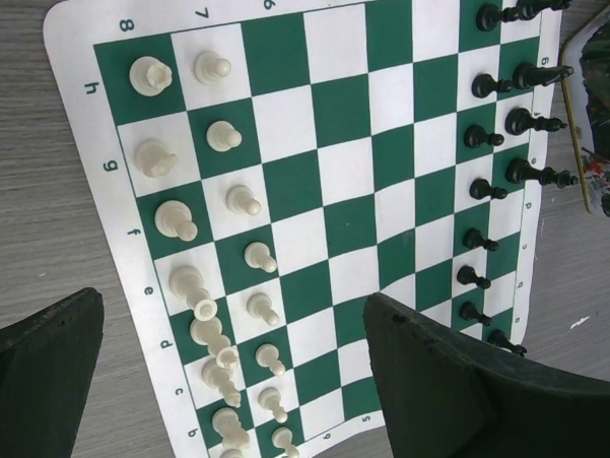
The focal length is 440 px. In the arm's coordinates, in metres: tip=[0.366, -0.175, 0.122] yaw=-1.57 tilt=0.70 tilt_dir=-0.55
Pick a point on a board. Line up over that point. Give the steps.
Board: at (348, 104)
Spot straight below the gripper: (163, 232)
Offset right in the picture ≈ 0.115 m
Offset up in the picture ≈ 0.066 m
Picture right, in the arm's axes = (cos(yaw), sin(yaw)) = (cos(-1.57), sin(-1.57)) = (0.001, -1.000)
Picture up, in the arm's axes = (-sin(yaw), cos(yaw)) = (1.000, 0.001)
Move = offset right * picture right + offset up * picture up = 0.115 * (0.001, -1.000) + 0.066 * (1.000, 0.001) = (0.066, -0.115) m
New position = tip + move = (0.366, -0.175) + (0.066, -0.115) = (0.432, -0.290) m
Distance to move = sqrt(0.066^2 + (-0.115)^2) = 0.133 m
Lined up before moving (within 0.02 m)? 0.133 >= 0.02, so no
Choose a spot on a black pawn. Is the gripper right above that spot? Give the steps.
Black pawn: at (477, 136)
Spot straight below the gripper: (163, 232)
Offset right in the picture ≈ 0.221 m
Offset up in the picture ≈ 0.046 m
Picture right, in the arm's axes = (cos(yaw), sin(yaw)) = (cos(-1.57), sin(-1.57)) = (0.001, -1.000)
Picture up, in the arm's axes = (-sin(yaw), cos(yaw)) = (1.000, 0.001)
Move = offset right * picture right + offset up * picture up = 0.221 * (0.001, -1.000) + 0.046 * (1.000, 0.001) = (0.046, -0.221) m
New position = tip + move = (0.366, -0.175) + (0.046, -0.221) = (0.412, -0.396) m
Distance to move = sqrt(0.046^2 + (-0.221)^2) = 0.226 m
Lined up (within 0.02 m)? 0.226 >= 0.02, so no
